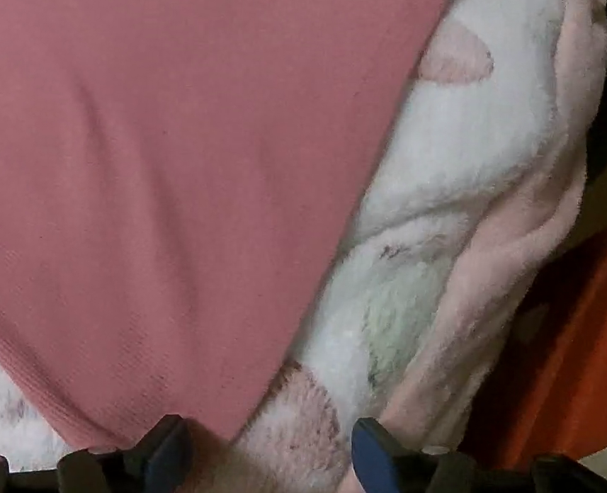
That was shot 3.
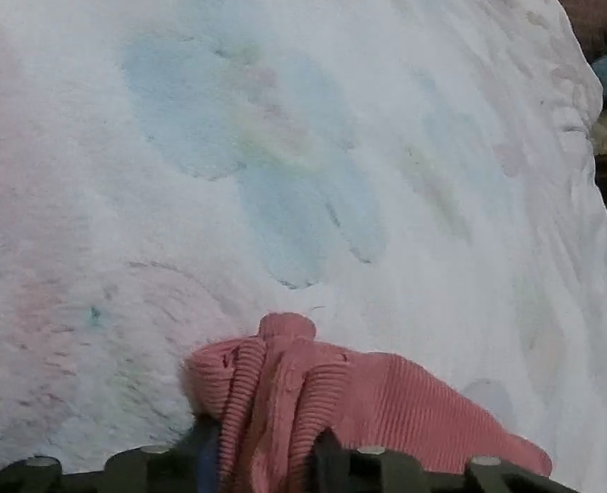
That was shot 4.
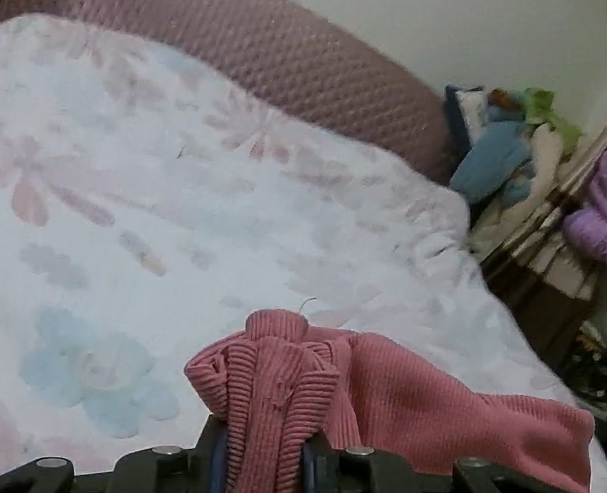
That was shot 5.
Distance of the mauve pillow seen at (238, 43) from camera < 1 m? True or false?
false
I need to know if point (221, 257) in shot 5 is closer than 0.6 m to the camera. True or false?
false
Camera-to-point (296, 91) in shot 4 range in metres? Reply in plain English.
0.259 m.
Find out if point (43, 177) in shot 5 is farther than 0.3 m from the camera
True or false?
true
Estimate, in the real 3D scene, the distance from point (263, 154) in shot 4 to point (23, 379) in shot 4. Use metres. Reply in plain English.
That's roughly 0.144 m.
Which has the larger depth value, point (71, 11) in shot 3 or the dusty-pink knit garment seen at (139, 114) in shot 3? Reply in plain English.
Point (71, 11) in shot 3 is the farther one.
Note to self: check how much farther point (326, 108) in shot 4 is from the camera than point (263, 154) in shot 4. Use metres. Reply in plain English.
My estimate is 0.061 m.
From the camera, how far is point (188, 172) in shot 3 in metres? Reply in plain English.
0.180 m from the camera.
